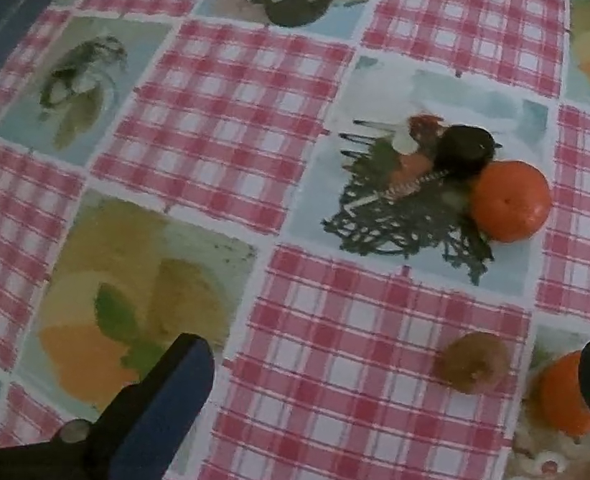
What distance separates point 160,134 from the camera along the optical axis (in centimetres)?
24.0

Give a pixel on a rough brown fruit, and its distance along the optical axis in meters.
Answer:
[475,361], 0.155 meters

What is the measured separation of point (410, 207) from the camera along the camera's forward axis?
0.668 feet

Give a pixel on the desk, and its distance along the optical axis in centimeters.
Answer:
(299, 105), 23.2 centimeters

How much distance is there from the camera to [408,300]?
189 millimetres

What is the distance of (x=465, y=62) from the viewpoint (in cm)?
22.7

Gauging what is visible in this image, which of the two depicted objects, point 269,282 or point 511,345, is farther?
point 269,282

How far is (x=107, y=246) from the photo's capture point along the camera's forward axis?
22.1cm

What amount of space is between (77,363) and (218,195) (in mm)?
115

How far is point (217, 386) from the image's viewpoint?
0.621ft

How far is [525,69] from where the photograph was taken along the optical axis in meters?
0.219

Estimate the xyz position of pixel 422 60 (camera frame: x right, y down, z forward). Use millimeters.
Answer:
(71, -103, 231)

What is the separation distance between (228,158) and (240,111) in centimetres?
3.0

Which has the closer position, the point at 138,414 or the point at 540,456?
the point at 138,414

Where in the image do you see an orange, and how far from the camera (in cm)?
[511,202], 16.8 cm

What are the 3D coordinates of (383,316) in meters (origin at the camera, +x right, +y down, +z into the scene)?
(0.038, 0.034, 0.189)

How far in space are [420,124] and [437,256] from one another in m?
0.072

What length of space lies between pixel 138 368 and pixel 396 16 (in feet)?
0.809

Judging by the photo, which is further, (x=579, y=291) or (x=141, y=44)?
(x=141, y=44)

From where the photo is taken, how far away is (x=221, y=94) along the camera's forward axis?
24.3cm
